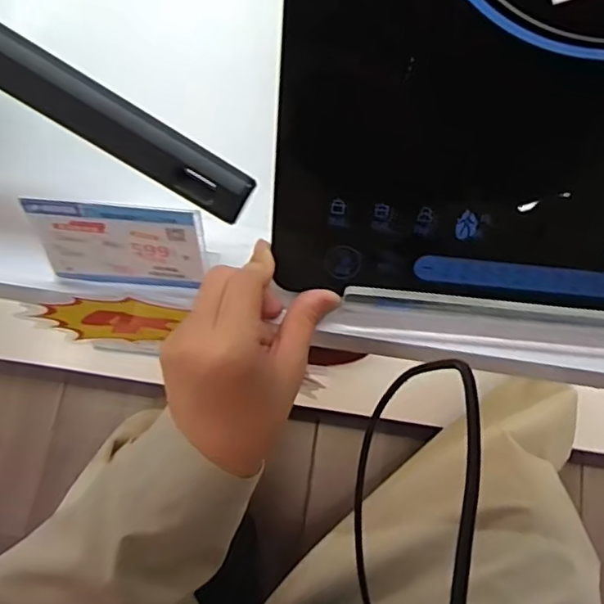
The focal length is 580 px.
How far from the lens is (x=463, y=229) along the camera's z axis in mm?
322

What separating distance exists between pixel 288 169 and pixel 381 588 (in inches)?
16.74

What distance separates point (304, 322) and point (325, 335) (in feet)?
0.103

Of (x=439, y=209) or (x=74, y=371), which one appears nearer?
(x=439, y=209)

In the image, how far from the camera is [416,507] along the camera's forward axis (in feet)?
1.770

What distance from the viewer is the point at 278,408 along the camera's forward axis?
32.4 cm

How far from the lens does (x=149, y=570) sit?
33.7 cm

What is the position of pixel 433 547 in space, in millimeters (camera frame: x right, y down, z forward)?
(113, 211, 502)

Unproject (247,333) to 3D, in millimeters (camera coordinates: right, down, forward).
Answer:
(-28, 16, 297)

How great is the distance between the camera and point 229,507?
0.356m

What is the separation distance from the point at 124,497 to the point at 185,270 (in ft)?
0.440

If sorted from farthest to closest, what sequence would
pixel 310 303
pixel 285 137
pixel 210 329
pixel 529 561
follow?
pixel 285 137, pixel 529 561, pixel 310 303, pixel 210 329

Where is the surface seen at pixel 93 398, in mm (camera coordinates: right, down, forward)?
(-314, 145, 880)

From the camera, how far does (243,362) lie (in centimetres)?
29.2

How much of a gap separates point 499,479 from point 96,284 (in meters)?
0.390

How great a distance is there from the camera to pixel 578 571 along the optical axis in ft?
1.588

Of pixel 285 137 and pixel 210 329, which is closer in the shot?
pixel 210 329

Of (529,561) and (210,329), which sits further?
(529,561)

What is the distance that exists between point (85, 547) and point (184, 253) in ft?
0.576

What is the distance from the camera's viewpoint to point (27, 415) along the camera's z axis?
868 millimetres

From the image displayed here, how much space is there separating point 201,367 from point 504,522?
0.345 metres

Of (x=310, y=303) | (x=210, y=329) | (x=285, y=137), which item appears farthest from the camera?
(x=285, y=137)

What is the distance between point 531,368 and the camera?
14.75 inches
